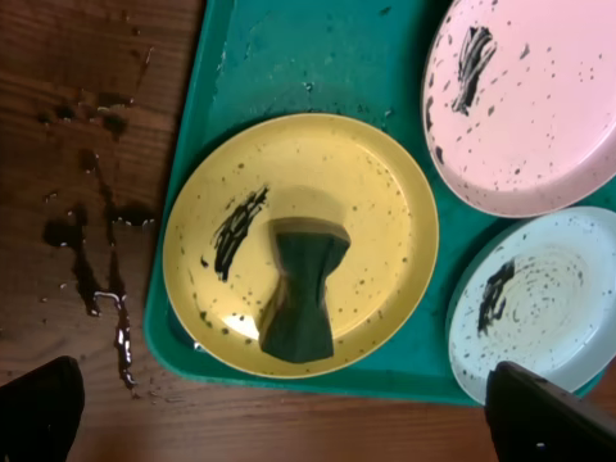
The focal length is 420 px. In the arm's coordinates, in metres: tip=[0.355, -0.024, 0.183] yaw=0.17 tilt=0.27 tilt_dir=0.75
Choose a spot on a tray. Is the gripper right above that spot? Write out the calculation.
Tray: at (297, 55)
Going straight down, the gripper lands at: (219, 197)
Offset right in the picture ≈ 0.049 m
Offset up in the picture ≈ 0.086 m
Picture right, in the arm's axes = (cos(yaw), sin(yaw)) = (cos(0.17), sin(0.17)) = (0.986, 0.169)
Picture up, in the arm's axes = (-sin(yaw), cos(yaw)) = (-0.169, 0.986)
Move = offset right × picture right + offset up × picture up = 0.049 × (0.986, 0.169) + 0.086 × (-0.169, 0.986) = (0.034, 0.093) m
Goal = tip + move = (0.355, -0.024) + (0.034, 0.093) = (0.389, 0.069) m
Length of the move = √(0.034² + 0.093²) = 0.099 m
Lined up (within 0.02 m)? 0.099 ≥ 0.02, so no
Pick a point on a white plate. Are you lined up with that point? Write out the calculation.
White plate: at (570, 299)
Going straight down, the gripper lands at: (219, 197)
Offset right in the picture ≈ 0.302 m
Offset up in the picture ≈ -0.105 m
Picture right, in the arm's axes = (cos(yaw), sin(yaw)) = (cos(0.17), sin(0.17)) = (0.986, 0.169)
Picture up, in the arm's axes = (-sin(yaw), cos(yaw)) = (-0.169, 0.986)
Move = offset right × picture right + offset up × picture up = 0.302 × (0.986, 0.169) + (-0.105) × (-0.169, 0.986) = (0.316, -0.052) m
Goal = tip + move = (0.355, -0.024) + (0.316, -0.052) = (0.671, -0.076) m
Length of the move = √(0.316² + (-0.052)²) = 0.320 m
Lined up (within 0.02 m)? 0.320 ≥ 0.02, so no
